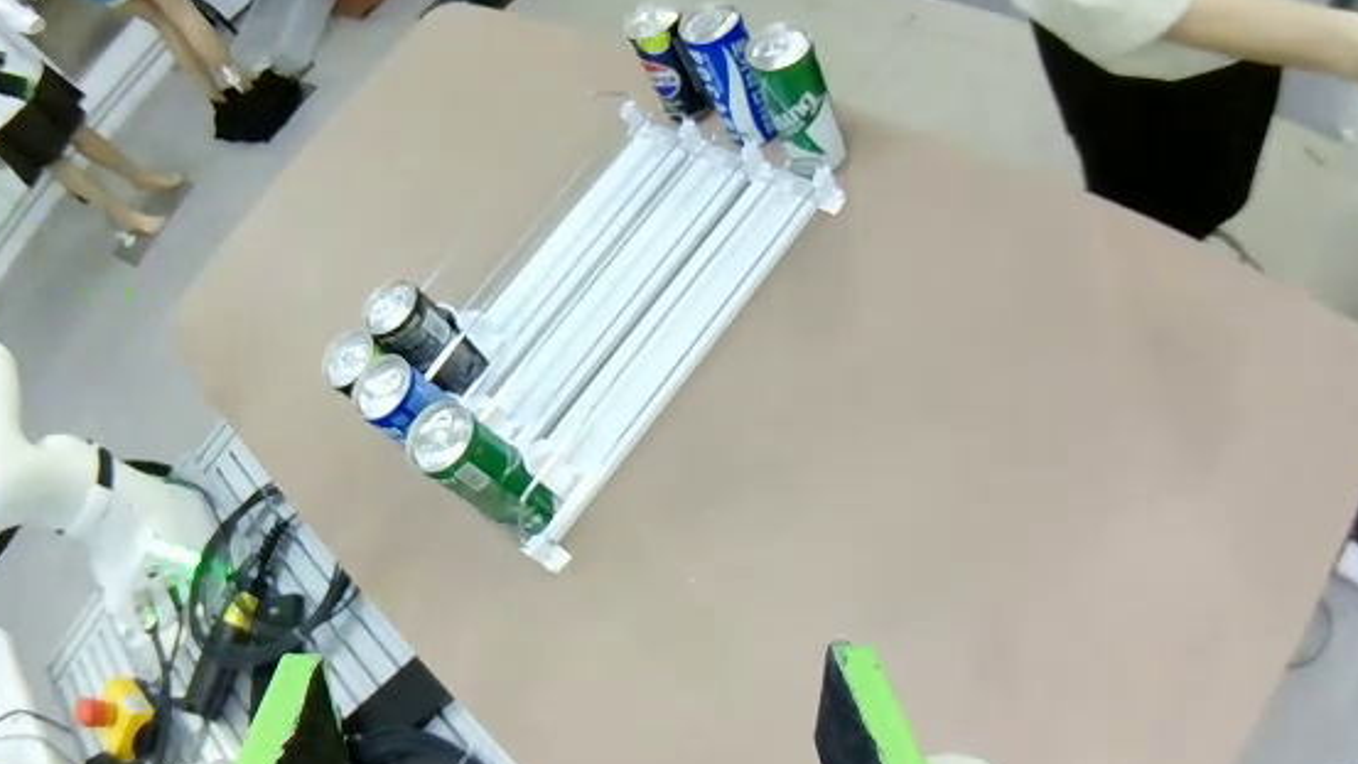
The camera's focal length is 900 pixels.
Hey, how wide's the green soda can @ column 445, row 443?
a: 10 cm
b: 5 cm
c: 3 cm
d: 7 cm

b

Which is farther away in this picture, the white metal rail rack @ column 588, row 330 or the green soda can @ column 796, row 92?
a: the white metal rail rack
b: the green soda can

a

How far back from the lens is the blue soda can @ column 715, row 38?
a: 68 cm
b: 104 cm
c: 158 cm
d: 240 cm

a

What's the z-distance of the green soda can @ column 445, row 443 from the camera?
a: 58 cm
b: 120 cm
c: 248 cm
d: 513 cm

a

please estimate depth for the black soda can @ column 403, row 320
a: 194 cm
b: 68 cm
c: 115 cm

b

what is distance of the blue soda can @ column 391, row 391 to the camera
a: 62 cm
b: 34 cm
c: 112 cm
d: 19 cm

a

